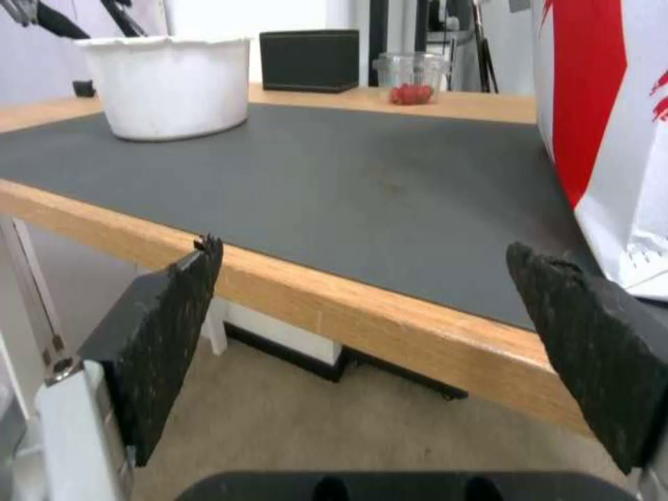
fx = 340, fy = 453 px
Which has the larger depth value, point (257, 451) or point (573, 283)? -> That would be point (257, 451).
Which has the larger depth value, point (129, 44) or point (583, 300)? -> That would be point (129, 44).
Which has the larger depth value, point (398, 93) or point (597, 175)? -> That would be point (398, 93).
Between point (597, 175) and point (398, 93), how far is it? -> Roughly 47.2 centimeters in a straight line.
